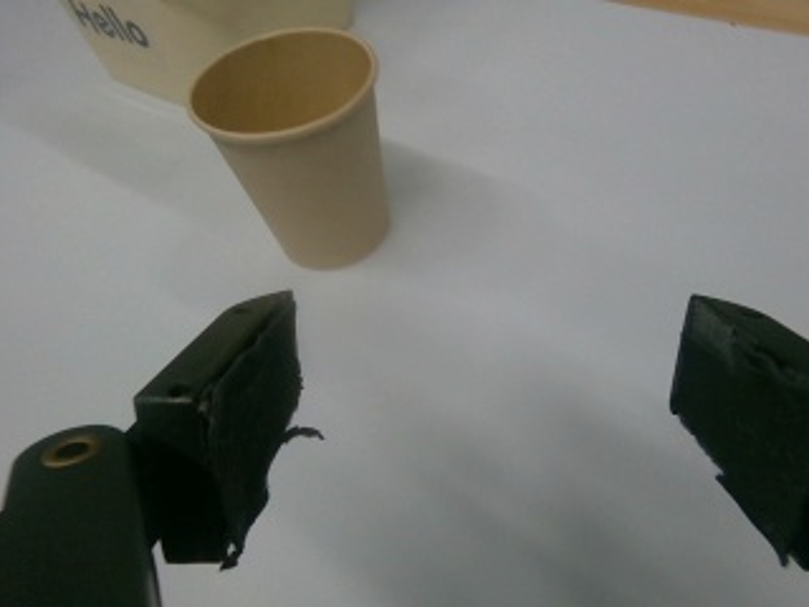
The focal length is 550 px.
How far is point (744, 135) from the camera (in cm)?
27.9
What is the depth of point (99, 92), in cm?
37.8
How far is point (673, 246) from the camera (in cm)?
24.1
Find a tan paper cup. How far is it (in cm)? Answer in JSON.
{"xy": [281, 94], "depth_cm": 24.3}
